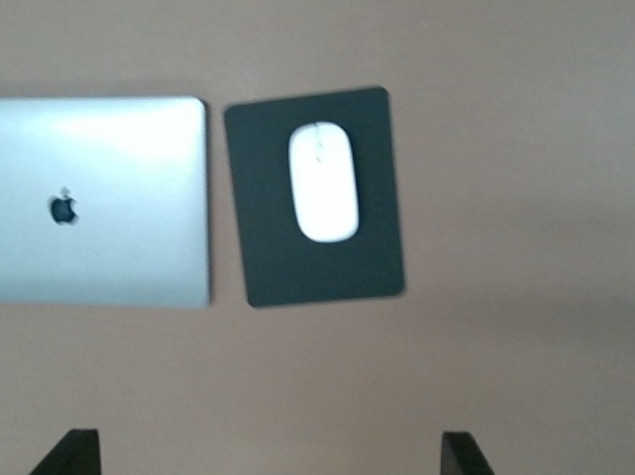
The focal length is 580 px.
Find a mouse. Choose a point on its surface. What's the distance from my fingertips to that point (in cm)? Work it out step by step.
Where the fingertips would meet: pixel (270, 461), depth ≈ 16.4 cm
Mouse: pixel (320, 147), depth ≈ 55.4 cm
Forward = object depth - fingertip depth = 55.4 - 16.4 = 39.0 cm
Right of the fingertips ≈ 2.4 cm
Down from the fingertips ≈ -15.3 cm
Total distance = √(forward² + right² + down²) = √(39.0² + 2.4² + (-15.3)²) = 42.0 cm
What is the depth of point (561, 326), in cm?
57.5
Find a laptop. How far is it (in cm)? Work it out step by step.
Pixel: (60, 199)
Edges: (62, 99), (64, 303)
Size in the image = √((64 - 62)² + (303 - 99)²) = 204 px
True size ≈ 21.1 cm
Distance = focal length · true size / size in the image = 580 · 21.1 / 204 = 60.0 cm
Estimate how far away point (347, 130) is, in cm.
56.4
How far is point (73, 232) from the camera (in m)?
0.599
